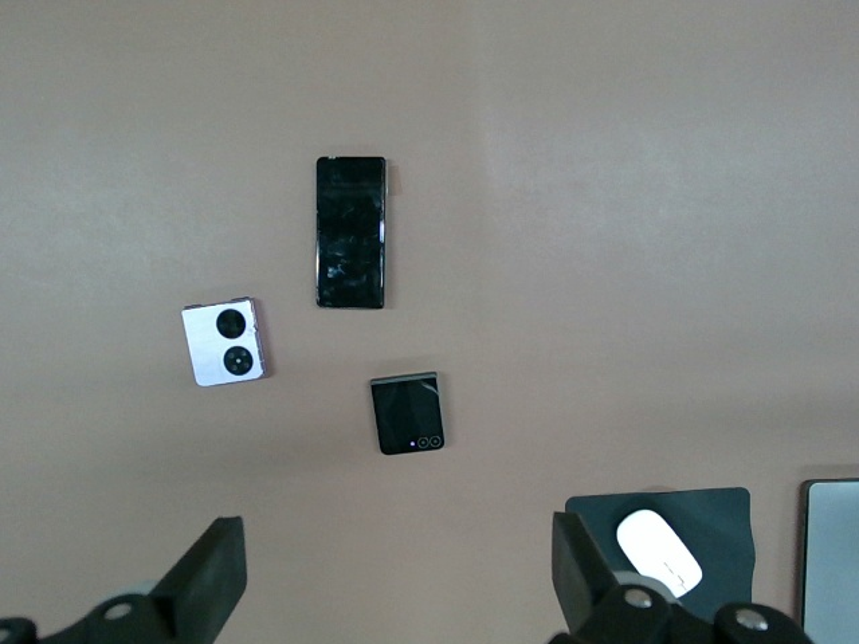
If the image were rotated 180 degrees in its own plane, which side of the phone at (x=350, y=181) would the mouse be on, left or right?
left
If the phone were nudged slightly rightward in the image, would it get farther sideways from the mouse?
no
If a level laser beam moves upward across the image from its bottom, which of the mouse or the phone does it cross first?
the mouse
